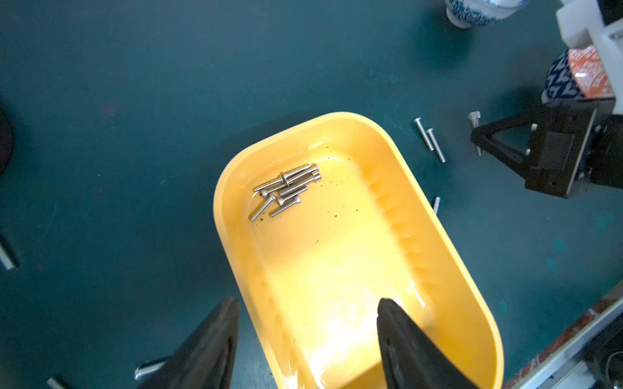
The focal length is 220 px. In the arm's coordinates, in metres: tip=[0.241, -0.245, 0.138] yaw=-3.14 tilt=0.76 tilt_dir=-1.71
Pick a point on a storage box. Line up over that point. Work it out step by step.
Storage box: pixel (404, 222)
Going straight down, the gripper lands at: (292, 280)
Error right in the image ≈ 0.105 m
Error up in the image ≈ 0.051 m
Image right, in the arm's axes = (cos(yaw), sin(yaw)) = (cos(-3.14), sin(-3.14)) = (-1.000, -0.002)
Image up, in the arm's axes = (-sin(yaw), cos(yaw)) = (0.002, -1.000)
Move = error right × image right + error up × image up = 0.105 × (-1.000, -0.002) + 0.051 × (0.002, -1.000) = (-0.105, -0.051) m
Goal = tip + move = (0.241, -0.245) + (-0.105, -0.051) = (0.136, -0.296) m
Length of the move = √((-0.105)² + (-0.051)²) = 0.117 m
Lined up to begin with (within 0.02 m)? 0.117 ≥ 0.02, so no
